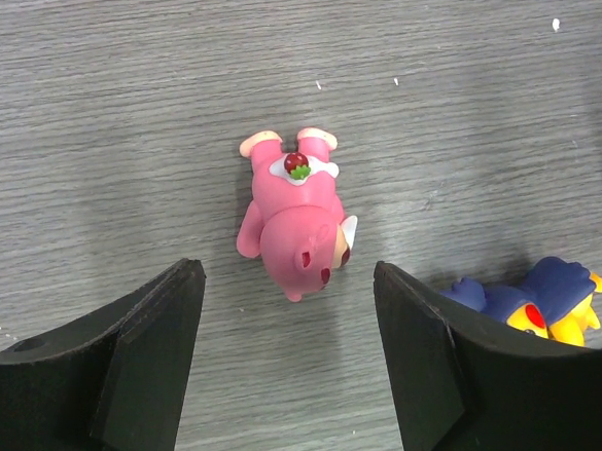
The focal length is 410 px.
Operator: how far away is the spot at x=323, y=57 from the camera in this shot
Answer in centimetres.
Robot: 17.5 cm, roughly.
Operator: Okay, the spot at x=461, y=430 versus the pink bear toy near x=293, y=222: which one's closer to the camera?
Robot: Looks like the spot at x=461, y=430.
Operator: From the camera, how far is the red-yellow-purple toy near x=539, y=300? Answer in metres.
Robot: The depth is 0.155 m.
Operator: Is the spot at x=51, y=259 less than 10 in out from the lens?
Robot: yes
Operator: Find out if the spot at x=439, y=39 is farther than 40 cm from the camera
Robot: no
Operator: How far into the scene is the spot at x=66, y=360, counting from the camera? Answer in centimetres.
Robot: Approximately 6.3 cm.
